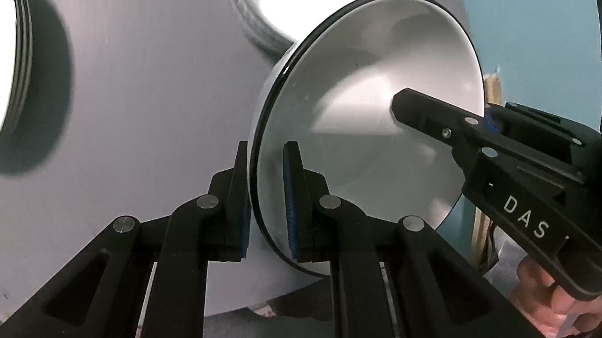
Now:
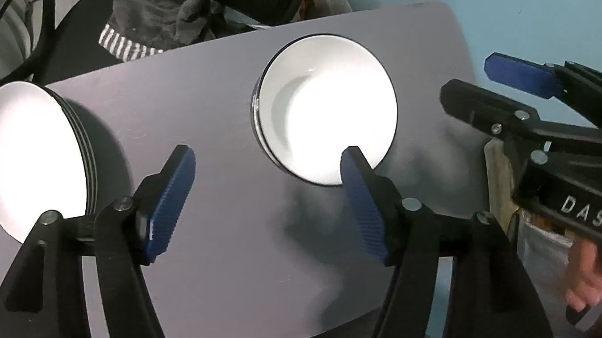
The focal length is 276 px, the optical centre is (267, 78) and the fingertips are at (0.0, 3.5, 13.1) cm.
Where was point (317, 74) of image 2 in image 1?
out of view
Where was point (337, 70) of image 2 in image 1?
out of view
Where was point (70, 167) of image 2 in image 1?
[6, 48]
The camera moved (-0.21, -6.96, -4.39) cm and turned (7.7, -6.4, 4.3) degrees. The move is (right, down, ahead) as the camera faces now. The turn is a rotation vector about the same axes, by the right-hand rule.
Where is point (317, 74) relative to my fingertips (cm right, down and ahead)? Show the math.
In image 1: out of view, so can't triangulate
Estimated depth ≈ 22.8 cm
Right of the camera = (x - centre x) * depth / focal length = (317 - 267) * 22.8 / 276 = 4.1 cm
Down from the camera = (y - centre y) * depth / focal length = (74 - 78) * 22.8 / 276 = -0.3 cm
From the fingertips = (right, down, depth) - fingertips = (4.1, -0.3, 22.8) - (0.0, 3.5, 13.1) = (4.1, -3.8, 9.7) cm
Would closing now pinch that exact spot? no
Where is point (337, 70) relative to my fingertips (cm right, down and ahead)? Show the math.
In image 1: out of view, so can't triangulate
Estimated depth ≈ 22.4 cm
Right of the camera ≈ 5.9 cm
Down from the camera ≈ -0.6 cm
From the fingertips = (right, down, depth) - fingertips = (5.9, -0.6, 22.4) - (0.0, 3.5, 13.1) = (5.9, -4.1, 9.3) cm
Would closing now pinch that exact spot? no
